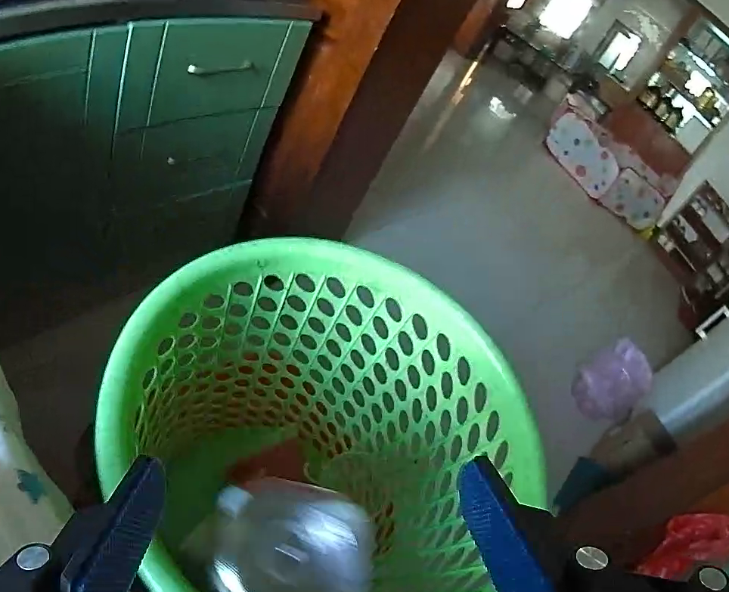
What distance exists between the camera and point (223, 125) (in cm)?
87.5

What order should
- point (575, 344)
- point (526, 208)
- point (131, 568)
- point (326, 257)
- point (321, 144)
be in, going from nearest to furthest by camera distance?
point (131, 568) < point (326, 257) < point (321, 144) < point (575, 344) < point (526, 208)

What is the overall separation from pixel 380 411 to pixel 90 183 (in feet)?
2.22

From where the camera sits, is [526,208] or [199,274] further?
[526,208]

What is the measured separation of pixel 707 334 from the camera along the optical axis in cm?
154.8

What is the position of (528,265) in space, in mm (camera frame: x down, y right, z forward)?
(-150, 768, 2086)

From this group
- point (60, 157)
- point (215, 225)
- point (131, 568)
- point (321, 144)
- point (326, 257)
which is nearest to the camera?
point (131, 568)

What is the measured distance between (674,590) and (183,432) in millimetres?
360

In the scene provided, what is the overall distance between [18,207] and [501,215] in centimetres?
211.9

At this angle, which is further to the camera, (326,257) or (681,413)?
(681,413)

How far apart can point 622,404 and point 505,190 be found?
1417 millimetres

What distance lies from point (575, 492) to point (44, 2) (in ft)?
5.74

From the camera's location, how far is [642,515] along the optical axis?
34.21 inches

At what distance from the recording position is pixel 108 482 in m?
0.16

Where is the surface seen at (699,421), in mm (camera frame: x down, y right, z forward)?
(396, 1195, 1285)

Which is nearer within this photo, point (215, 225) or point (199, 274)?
point (199, 274)

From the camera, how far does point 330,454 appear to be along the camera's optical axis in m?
0.45

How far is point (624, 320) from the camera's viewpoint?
2272mm

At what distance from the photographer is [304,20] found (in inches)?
31.60

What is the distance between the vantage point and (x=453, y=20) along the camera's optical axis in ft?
3.00

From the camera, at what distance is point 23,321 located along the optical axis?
81.9 cm

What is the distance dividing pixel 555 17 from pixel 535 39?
1.397 feet

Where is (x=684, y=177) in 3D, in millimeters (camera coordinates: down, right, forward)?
(-1059, 2732, 3191)
